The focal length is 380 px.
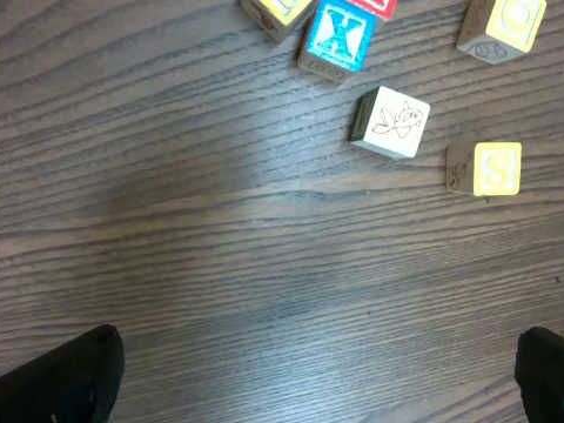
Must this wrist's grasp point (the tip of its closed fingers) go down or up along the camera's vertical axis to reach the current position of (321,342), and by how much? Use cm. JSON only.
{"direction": "down", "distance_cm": 5.0}

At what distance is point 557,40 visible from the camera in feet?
0.761

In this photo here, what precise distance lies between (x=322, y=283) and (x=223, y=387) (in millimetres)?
89

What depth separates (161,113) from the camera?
21.4cm

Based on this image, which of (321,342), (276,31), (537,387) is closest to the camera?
(537,387)

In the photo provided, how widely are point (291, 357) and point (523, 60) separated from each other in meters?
0.242

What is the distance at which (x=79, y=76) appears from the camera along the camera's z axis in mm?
208

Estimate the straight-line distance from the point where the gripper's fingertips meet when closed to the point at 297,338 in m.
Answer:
0.153

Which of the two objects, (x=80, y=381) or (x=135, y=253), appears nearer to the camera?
(x=80, y=381)

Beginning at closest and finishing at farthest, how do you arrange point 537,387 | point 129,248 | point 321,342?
point 537,387
point 129,248
point 321,342

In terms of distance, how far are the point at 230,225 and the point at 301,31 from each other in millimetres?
118

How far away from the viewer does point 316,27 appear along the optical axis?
0.612ft

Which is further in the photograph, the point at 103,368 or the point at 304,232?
the point at 304,232

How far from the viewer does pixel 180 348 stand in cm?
23.4

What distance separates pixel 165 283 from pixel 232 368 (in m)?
0.067

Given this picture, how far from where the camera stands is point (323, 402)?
24.9 cm

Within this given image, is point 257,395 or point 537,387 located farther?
point 257,395

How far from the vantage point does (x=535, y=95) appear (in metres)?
0.235

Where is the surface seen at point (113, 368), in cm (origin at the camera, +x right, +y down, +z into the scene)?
(-4.0, 3.8, 9.4)

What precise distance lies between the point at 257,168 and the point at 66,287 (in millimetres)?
125

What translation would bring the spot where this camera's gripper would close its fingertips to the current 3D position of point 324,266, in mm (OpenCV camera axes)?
(20, 0, 141)

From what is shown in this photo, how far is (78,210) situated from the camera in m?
0.217

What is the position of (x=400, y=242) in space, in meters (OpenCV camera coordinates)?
(0.076, 0.020, 0.239)

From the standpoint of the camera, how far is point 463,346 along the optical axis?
0.255 m

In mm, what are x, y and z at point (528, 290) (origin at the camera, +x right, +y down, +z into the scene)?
(174, 56, 254)

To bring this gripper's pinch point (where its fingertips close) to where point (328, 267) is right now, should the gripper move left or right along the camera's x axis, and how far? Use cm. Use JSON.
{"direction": "right", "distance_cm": 2.2}
